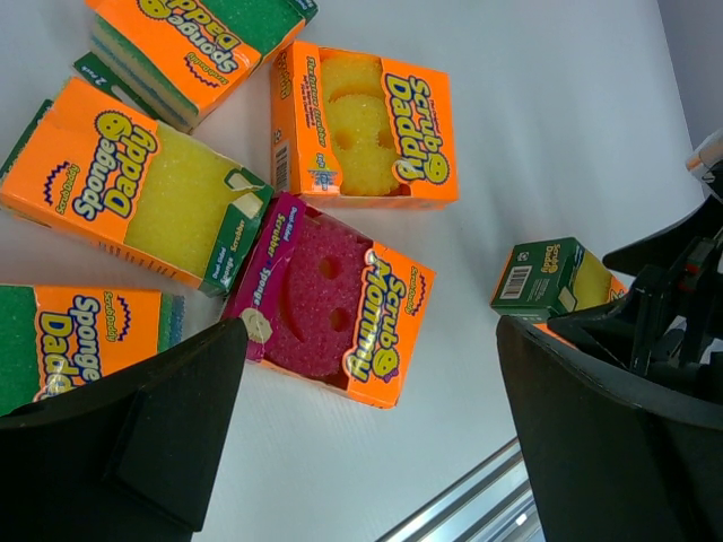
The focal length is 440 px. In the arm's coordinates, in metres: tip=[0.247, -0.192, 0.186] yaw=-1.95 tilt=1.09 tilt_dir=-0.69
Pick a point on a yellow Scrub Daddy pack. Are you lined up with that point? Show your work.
Yellow Scrub Daddy pack: at (102, 172)
Going straight down, the gripper lands at: (261, 330)
Offset right in the picture ≈ -0.088 m
Offset up in the picture ≈ 0.079 m
Picture right, in the arm's axes = (cos(yaw), sin(yaw)) = (cos(-1.95), sin(-1.95)) = (-0.370, -0.929)
Picture up, in the arm's axes = (-sin(yaw), cos(yaw)) = (0.929, -0.370)
Move = offset right * picture right + offset up * picture up = -0.088 * (-0.370, -0.929) + 0.079 * (0.929, -0.370) = (0.106, 0.053) m
New position = tip + move = (0.247, -0.192) + (0.106, 0.053) = (0.353, -0.139) m
Distance to move = sqrt(0.106^2 + 0.053^2) = 0.119 m
Lined up (within 0.02 m)? 0.119 >= 0.02, so no
